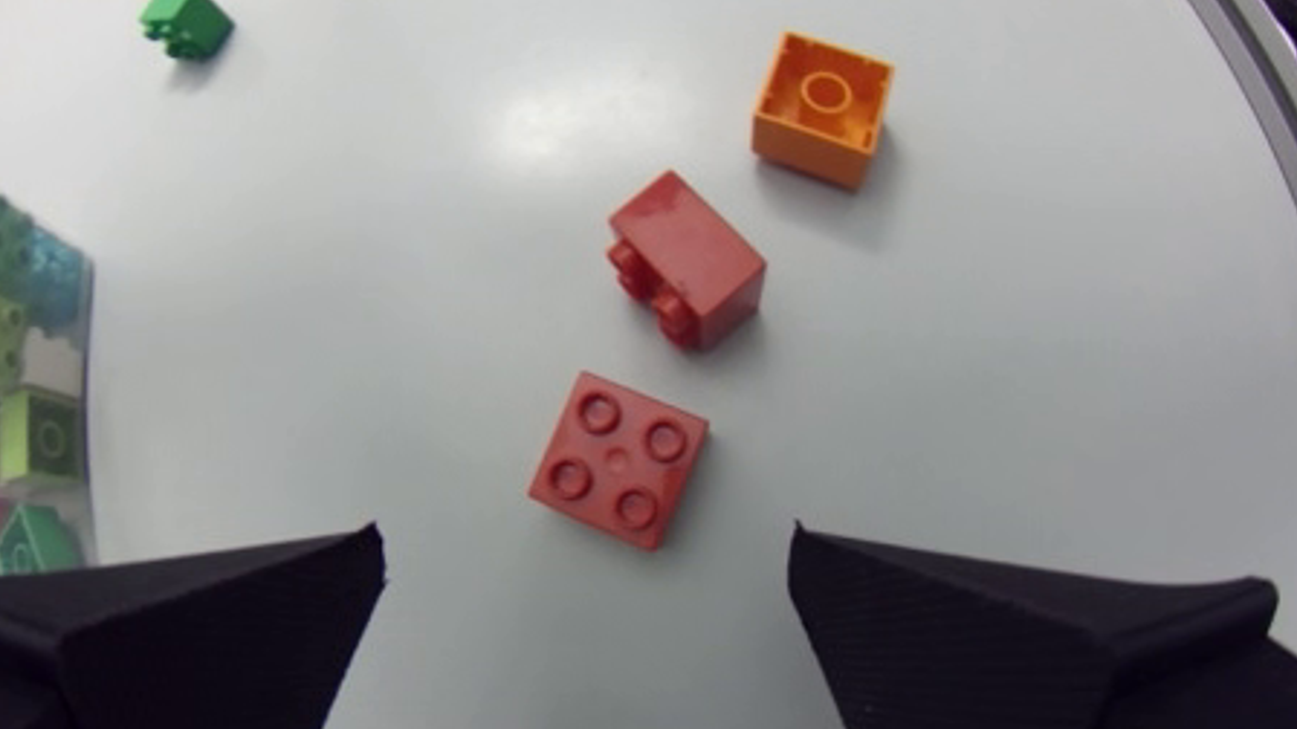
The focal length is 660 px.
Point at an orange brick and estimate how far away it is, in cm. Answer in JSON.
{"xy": [823, 105], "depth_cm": 15.8}
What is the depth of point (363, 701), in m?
0.162
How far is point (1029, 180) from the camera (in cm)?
15.5
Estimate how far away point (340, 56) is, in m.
0.211
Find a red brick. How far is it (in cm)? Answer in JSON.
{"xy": [618, 455], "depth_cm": 14.3}
